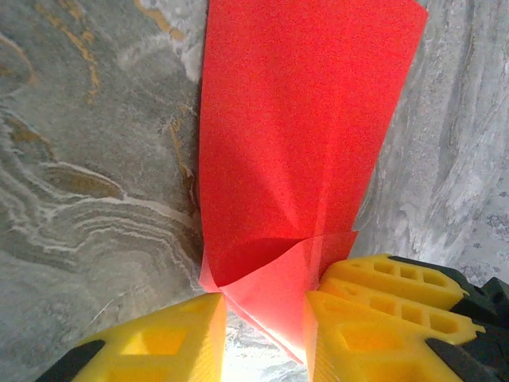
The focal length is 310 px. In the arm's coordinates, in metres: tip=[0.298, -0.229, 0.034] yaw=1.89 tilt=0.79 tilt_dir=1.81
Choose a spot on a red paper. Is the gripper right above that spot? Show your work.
Red paper: pixel (305, 77)
Going straight down, the gripper lands at: (227, 280)
Error right in the image ≈ 0.036 m
Error up in the image ≈ 0.060 m
Image right, in the arm's axes = (cos(yaw), sin(yaw)) = (cos(1.89), sin(1.89)) = (-0.314, 0.949)
Image up, in the arm's axes = (-sin(yaw), cos(yaw)) = (-0.949, -0.314)
Move = error right * image right + error up * image up = 0.036 * (-0.314, 0.949) + 0.060 * (-0.949, -0.314) = (-0.068, 0.015) m
Target = tip + move = (0.298, -0.229) + (-0.068, 0.015) = (0.230, -0.214) m
Length of the move = sqrt((-0.068)^2 + 0.015^2) = 0.070 m
Lined up (within 0.02 m)? 0.070 >= 0.02, so no
